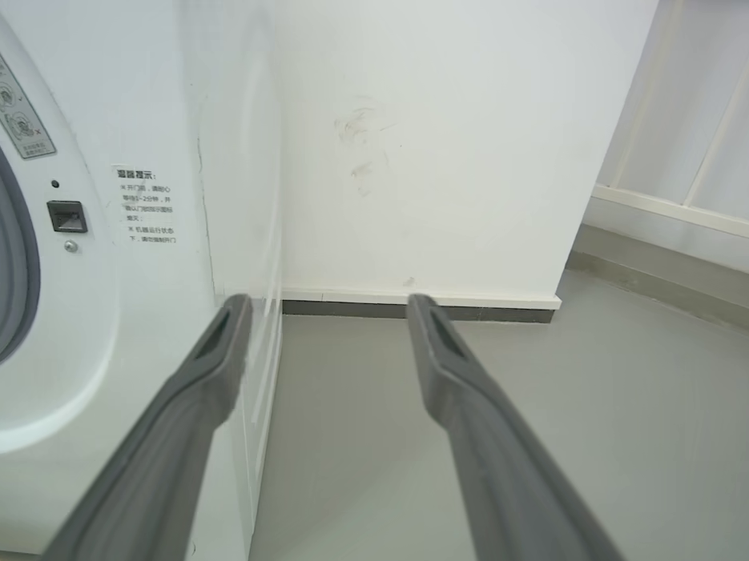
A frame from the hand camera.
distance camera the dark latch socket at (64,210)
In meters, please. 0.269
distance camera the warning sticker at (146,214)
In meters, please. 0.249
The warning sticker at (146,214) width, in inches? 1.3
